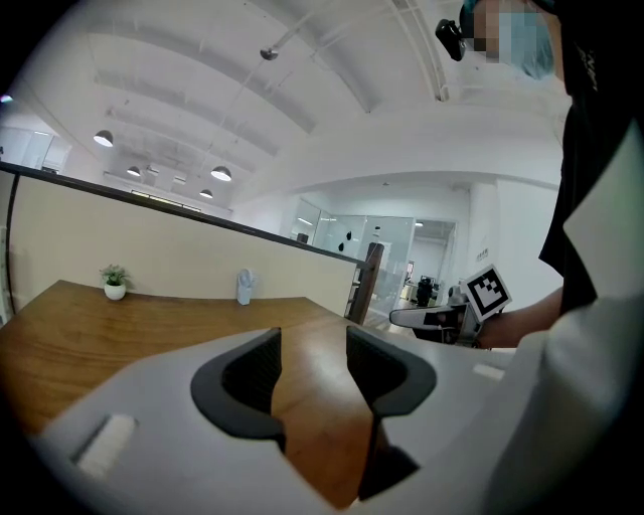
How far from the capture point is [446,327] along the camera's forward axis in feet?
0.58

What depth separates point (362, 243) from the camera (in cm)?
392.6

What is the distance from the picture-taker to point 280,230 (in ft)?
11.54

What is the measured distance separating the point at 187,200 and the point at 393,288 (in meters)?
6.81

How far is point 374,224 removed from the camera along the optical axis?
378.8 centimetres

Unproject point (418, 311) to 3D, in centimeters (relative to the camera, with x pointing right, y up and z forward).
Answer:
(15.7, -9.0, 20.7)

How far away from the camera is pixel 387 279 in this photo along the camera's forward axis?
337.3cm

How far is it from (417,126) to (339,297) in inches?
92.66

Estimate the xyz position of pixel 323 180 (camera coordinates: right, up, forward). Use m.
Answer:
(0.087, 1.267, 2.430)

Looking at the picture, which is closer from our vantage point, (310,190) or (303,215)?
(310,190)

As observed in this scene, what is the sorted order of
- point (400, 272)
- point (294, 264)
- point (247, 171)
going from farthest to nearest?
point (247, 171)
point (400, 272)
point (294, 264)

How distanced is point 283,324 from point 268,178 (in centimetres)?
429.0

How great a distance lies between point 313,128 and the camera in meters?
2.93

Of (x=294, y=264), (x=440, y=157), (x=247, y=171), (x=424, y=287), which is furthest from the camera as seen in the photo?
(x=247, y=171)

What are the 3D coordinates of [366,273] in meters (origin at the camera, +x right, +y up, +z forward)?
(0.541, -0.205, 1.644)

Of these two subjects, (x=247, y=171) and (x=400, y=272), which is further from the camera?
(x=247, y=171)

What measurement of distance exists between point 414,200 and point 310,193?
268.3 cm

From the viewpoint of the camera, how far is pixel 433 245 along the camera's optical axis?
3566 millimetres

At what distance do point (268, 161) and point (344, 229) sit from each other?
3049 millimetres

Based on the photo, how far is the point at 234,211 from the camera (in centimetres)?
501.6

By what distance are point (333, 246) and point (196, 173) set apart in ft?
17.73

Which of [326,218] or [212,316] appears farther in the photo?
[326,218]

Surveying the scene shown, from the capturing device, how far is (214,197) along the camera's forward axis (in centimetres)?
515.6
